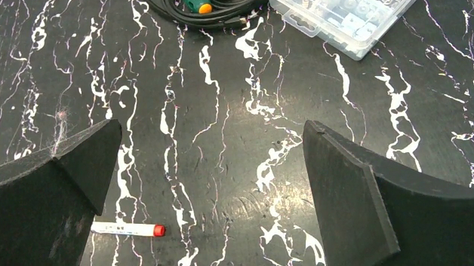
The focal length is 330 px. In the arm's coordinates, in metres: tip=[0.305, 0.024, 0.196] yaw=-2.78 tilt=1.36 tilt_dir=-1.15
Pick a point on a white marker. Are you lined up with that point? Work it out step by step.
White marker: at (102, 227)
Where the gripper would land if lowered vertically: (270, 193)
Gap right in the picture ~ -0.167 m
Gap up in the picture ~ -0.024 m
Picture right, in the arm's axes = (cos(yaw), sin(yaw)) = (cos(-2.78), sin(-2.78)) = (-0.935, -0.354)
Picture up, in the arm's axes = (-sin(yaw), cos(yaw)) = (0.354, -0.935)
Move = gap right * picture right + gap up * picture up = -0.167 * (-0.935, -0.354) + (-0.024) * (0.354, -0.935) = (0.148, 0.082) m
Target = tip + move = (0.305, 0.024) + (0.148, 0.082) = (0.453, 0.106) m
Length of the move = sqrt(0.148**2 + 0.082**2) = 0.169 m
Lined up (within 0.02 m)? 0.169 >= 0.02, so no
